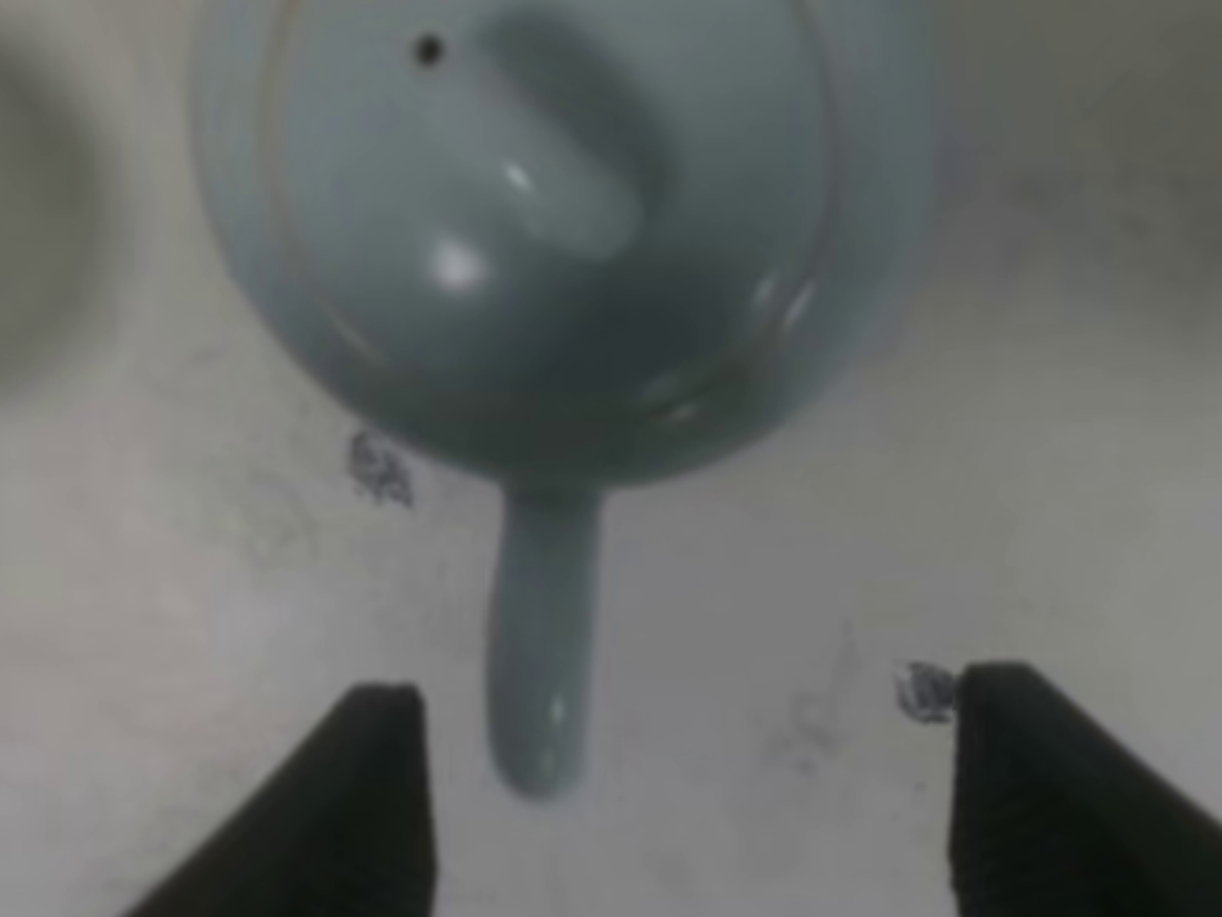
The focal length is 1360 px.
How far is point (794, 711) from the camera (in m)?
0.20
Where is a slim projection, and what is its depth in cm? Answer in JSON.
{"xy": [540, 637], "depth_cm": 20.0}
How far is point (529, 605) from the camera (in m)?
0.20
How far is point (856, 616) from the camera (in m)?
0.20
